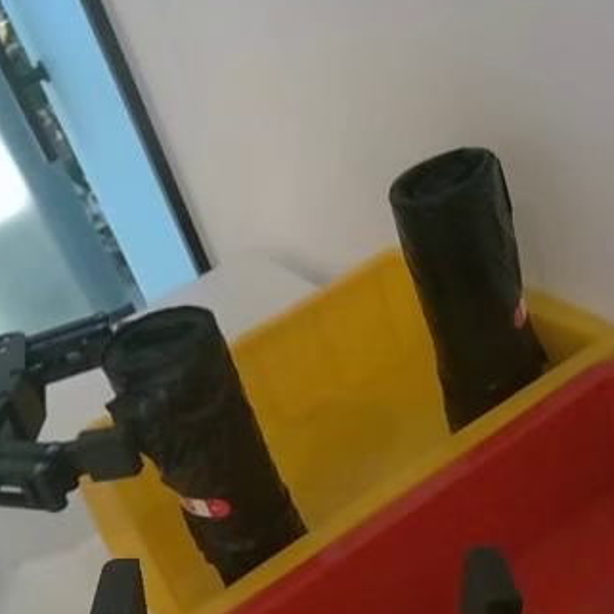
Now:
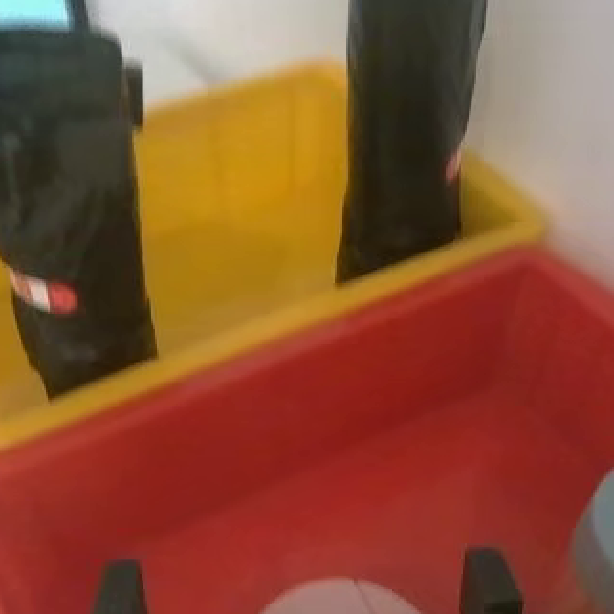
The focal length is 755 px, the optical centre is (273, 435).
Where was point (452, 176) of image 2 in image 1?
[521, 324]
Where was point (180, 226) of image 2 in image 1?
[310, 412]
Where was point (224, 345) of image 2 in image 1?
[358, 510]
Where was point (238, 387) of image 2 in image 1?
[376, 543]
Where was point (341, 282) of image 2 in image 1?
[454, 429]
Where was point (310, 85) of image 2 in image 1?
[393, 269]
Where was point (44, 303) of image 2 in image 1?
[206, 513]
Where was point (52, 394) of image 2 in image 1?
[228, 582]
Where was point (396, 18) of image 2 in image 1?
[433, 225]
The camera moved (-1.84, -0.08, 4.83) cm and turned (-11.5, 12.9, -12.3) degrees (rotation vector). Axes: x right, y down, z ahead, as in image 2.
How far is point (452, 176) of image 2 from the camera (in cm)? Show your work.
In image 1: (521, 324)
Lens distortion: small
Without the rotation = (521, 324) rotated by (11.5, -12.9, 12.3) degrees = (384, 211)
Disparity in x = 384 − 452 = -68 px
Pixels from centre = 384 − 273 = 111 px
Depth = (focal length × move right − pixels from centre × move ahead) / disparity = (755 × (-1.84) − 111 × 4.83) / (-68) = (-1389.2 − 536.13) / (-68) = -1925.33 / (-68) = 28.3 cm
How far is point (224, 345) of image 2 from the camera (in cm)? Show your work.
In image 1: (358, 510)
Lens distortion: small
Without the rotation = (358, 510) rotated by (11.5, -12.9, 12.3) degrees = (186, 357)
Disparity in x = 186 − 224 = -38 px
Pixels from centre = 186 − 273 = -87 px
Depth = (focal length × move right − pixels from centre × move ahead) / disparity = (755 × (-1.84) − (-87) × 4.83) / (-38) = (-1389.2 − (-420.21)) / (-38) = -968.99 / (-38) = 25.5 cm
